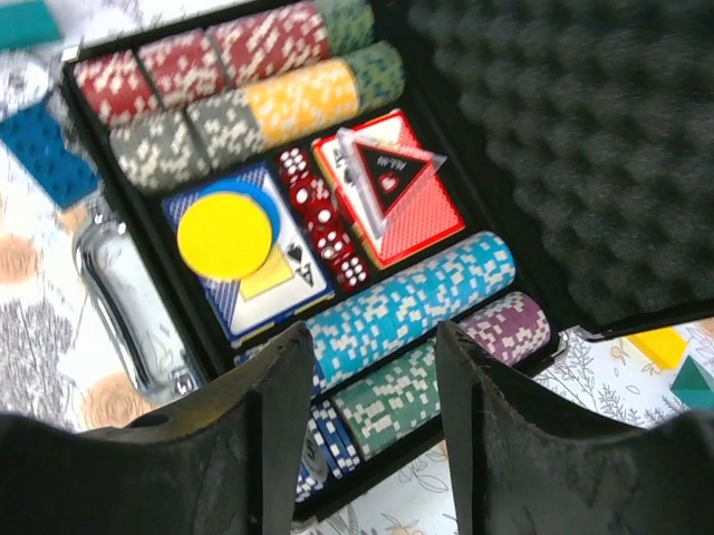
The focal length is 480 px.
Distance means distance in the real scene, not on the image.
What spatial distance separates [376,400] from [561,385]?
154mm

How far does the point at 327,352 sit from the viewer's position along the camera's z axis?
257 millimetres

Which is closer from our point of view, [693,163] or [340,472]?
[693,163]

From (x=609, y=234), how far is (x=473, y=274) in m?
0.079

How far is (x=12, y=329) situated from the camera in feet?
0.893

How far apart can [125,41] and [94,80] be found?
0.132ft

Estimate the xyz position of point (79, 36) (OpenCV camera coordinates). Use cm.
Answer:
(-18.1, -15.1, 32.1)

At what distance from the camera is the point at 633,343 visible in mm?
352

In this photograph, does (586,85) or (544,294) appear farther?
(544,294)

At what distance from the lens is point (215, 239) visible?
0.876 ft

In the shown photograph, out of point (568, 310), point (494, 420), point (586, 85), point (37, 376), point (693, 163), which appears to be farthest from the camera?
point (568, 310)

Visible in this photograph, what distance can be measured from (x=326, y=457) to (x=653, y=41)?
25.0 cm

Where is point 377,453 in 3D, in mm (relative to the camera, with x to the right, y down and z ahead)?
(11, 100, 259)

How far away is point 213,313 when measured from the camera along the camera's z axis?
270 mm

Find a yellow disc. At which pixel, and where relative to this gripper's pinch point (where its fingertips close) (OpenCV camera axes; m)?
(223,234), offset (-0.078, -0.038, 0.120)

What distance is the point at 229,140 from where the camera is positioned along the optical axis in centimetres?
28.0

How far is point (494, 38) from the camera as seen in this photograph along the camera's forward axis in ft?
0.904

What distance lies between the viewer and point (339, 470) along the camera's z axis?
24.9cm
